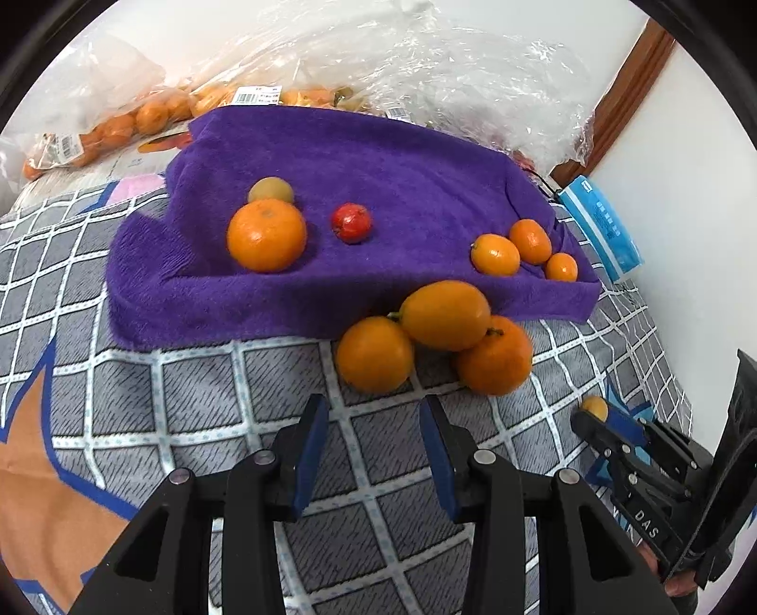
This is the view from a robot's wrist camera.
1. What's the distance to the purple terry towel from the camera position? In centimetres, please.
24.0 cm
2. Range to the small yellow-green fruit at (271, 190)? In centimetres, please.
14.8 cm
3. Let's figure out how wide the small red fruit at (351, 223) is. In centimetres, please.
2.5 cm
